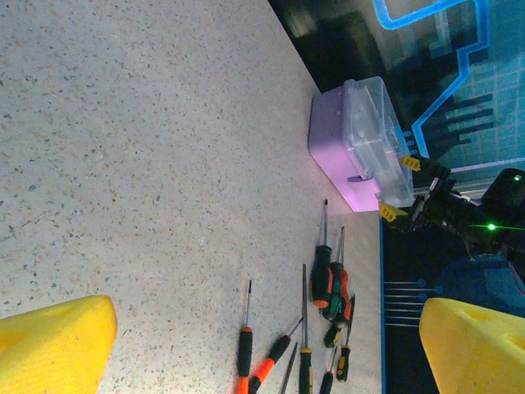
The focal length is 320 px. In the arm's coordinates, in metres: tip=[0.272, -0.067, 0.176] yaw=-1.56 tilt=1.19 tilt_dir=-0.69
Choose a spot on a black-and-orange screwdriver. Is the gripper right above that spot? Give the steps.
Black-and-orange screwdriver: pixel (247, 336)
Going straight down, the gripper lands at: (17, 304)
Gap right in the image ≈ 0.213 m
Gap up in the image ≈ -0.031 m
Image right, in the arm's axes = (cos(yaw), sin(yaw)) = (cos(-1.56), sin(-1.56)) = (0.011, -1.000)
Image up, in the arm's axes = (-sin(yaw), cos(yaw)) = (1.000, 0.011)
Move = gap right × image right + gap up × image up = 0.213 × (0.011, -1.000) + (-0.031) × (1.000, 0.011) = (-0.029, -0.213) m
Target = tip + move = (0.272, -0.067) + (-0.029, -0.213) = (0.243, -0.280) m
Distance to move = √((-0.029)² + (-0.213)²) = 0.215 m
Lined up (within 0.02 m)? 0.215 ≥ 0.02, so no
